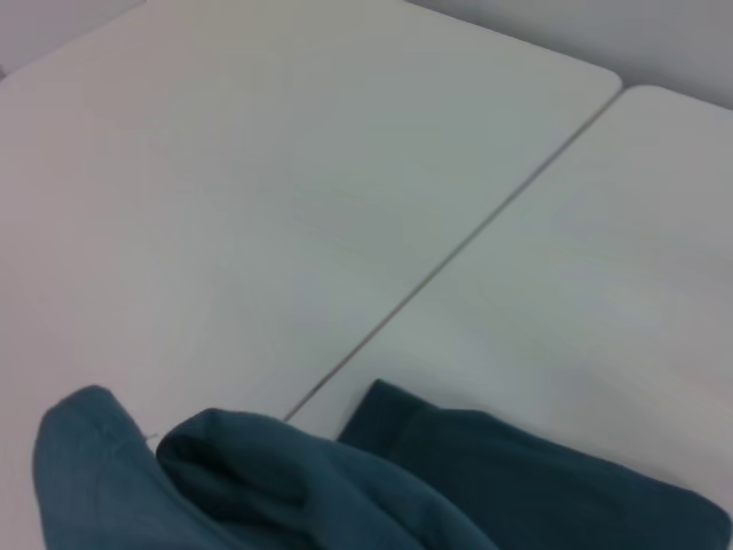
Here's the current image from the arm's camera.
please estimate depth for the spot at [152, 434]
48.5 cm
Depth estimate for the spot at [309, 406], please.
48.7 cm
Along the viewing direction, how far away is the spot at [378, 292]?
54.8 cm
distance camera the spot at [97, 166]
68.5 cm
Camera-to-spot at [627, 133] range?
64.5 cm
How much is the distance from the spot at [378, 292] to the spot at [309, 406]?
11.1 cm
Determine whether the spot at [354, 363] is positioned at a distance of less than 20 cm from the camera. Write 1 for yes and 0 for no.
0
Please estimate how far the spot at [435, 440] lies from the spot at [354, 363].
8.5 cm
